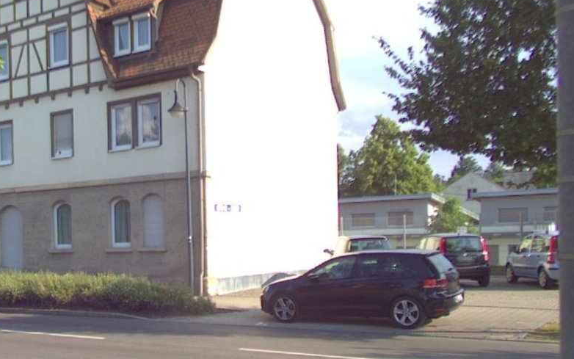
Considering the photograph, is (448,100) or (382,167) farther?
(382,167)

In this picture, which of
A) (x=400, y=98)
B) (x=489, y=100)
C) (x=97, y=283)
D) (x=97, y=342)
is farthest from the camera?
(x=97, y=283)

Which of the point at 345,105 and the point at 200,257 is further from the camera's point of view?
the point at 345,105

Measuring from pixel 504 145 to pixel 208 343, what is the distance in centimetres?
607

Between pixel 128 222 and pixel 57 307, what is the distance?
4563 mm

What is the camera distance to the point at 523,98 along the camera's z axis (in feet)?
46.2

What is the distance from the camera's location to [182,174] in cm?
2145

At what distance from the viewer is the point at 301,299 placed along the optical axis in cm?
1561

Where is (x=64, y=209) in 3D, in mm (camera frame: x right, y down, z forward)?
(-7391, 930, 23783)

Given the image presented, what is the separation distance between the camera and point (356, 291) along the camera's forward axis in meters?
15.1

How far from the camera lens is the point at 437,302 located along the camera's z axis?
14505 mm

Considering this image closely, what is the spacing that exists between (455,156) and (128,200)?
10077mm

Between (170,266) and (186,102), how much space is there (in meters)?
4.70

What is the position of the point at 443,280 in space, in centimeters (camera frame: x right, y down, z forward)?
(287, 189, 1479)

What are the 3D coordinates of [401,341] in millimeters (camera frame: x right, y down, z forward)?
(1963, 2800, 13528)

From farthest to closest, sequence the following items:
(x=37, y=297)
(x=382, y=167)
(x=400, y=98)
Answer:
(x=382, y=167) → (x=37, y=297) → (x=400, y=98)

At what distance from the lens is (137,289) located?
1814 cm

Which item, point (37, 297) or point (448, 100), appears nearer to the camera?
point (448, 100)

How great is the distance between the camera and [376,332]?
14742 millimetres

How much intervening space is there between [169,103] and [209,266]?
4.87 metres

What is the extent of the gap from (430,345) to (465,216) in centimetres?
2822

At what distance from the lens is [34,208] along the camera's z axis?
2402 centimetres

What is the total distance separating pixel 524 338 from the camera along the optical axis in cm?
1353
